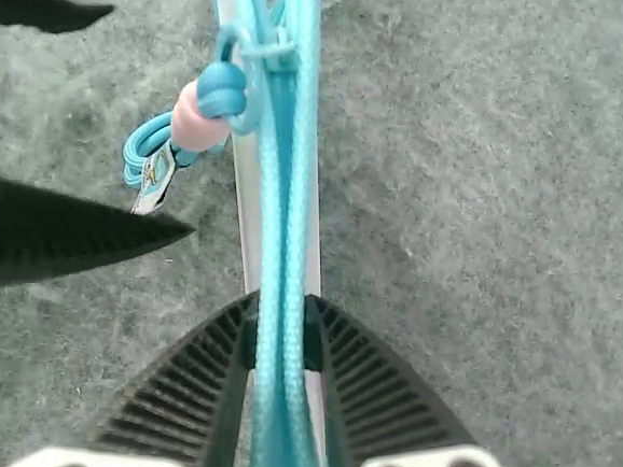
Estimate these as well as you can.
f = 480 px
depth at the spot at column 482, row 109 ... 10 inches
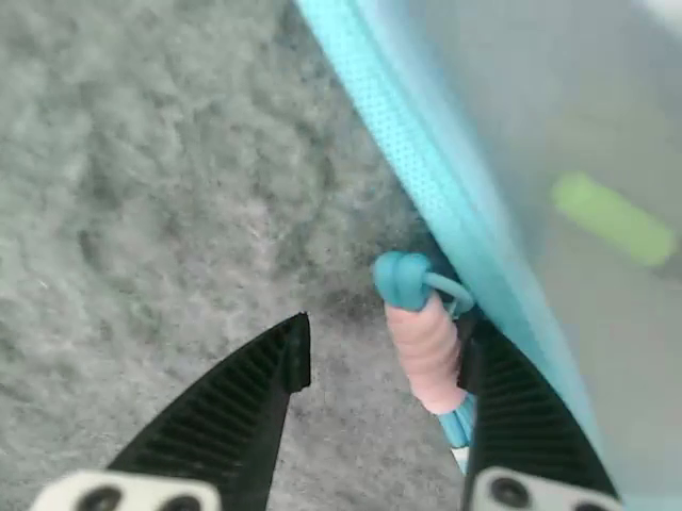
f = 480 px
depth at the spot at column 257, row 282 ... 5 inches
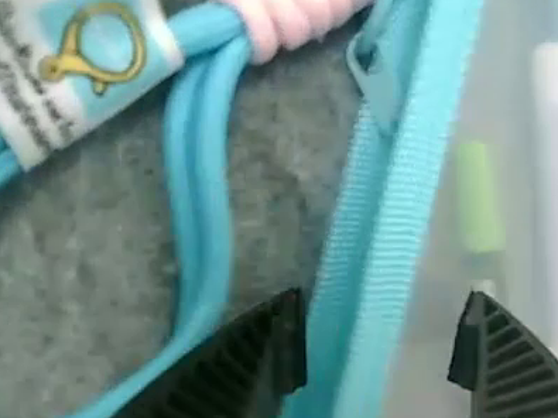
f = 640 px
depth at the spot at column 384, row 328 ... 5 inches
